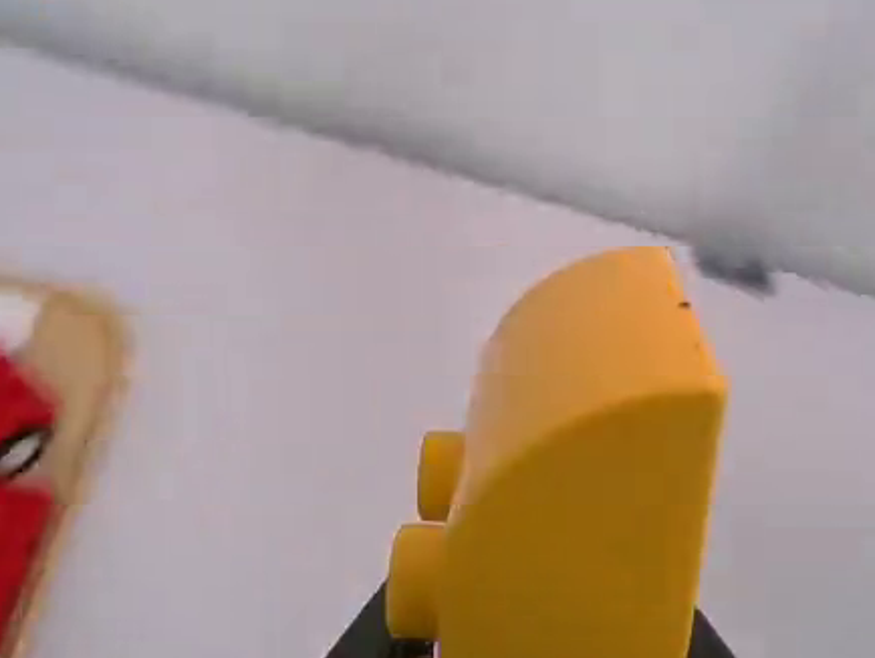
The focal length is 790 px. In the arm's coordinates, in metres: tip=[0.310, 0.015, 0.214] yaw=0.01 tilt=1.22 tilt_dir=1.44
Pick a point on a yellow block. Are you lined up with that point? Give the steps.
Yellow block: pixel (577, 556)
Spot straight below the gripper: (527, 604)
Error right in the image ≈ -0.006 m (as if seen from straight overhead; perspective puts the point's pixel right of the landing spot)
Error up in the image ≈ -0.009 m (as if seen from straight overhead; perspective puts the point's pixel above the landing spot)
Image right, in the arm's axes = (cos(yaw), sin(yaw)) = (cos(0.01), sin(0.01)) = (1.000, 0.010)
Image up, in the arm's axes = (-sin(yaw), cos(yaw)) = (-0.010, 1.000)
Move = error right * image right + error up * image up = -0.006 * (1.000, 0.010) + (-0.009) * (-0.010, 1.000) = (-0.006, -0.009) m
Goal = tip + move = (0.310, 0.015) + (-0.006, -0.009) = (0.304, 0.006) m
Distance to move = sqrt((-0.006)^2 + (-0.009)^2) = 0.011 m
Lined up (within 0.02 m)? 0.011 < 0.02, so yes
